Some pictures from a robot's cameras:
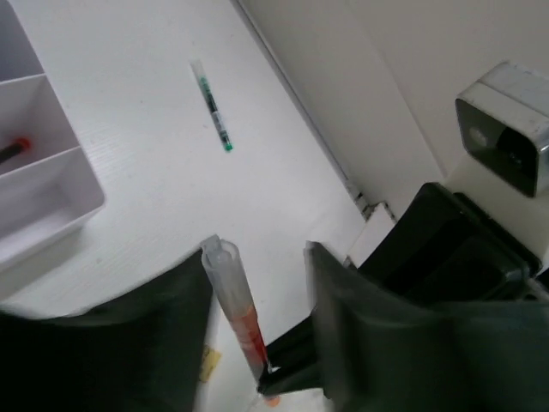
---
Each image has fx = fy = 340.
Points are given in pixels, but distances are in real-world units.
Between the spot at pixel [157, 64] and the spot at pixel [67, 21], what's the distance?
106 mm
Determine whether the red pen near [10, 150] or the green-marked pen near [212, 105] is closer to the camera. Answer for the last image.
the red pen
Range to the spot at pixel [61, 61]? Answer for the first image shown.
363 mm
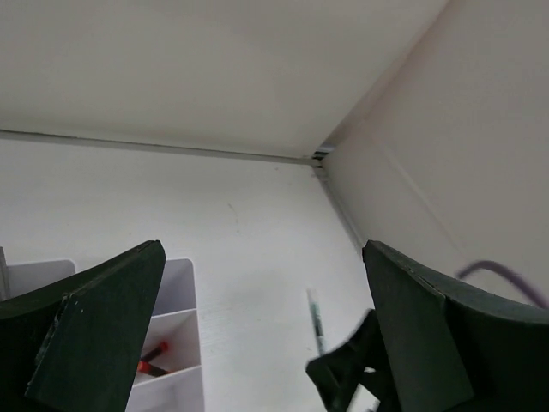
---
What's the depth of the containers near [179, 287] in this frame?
360 mm
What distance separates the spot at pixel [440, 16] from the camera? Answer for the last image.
637 mm
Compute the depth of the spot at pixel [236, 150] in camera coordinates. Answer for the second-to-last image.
499 mm
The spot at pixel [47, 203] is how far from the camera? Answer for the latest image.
434 mm
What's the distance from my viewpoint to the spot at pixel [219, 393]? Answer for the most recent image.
404 mm
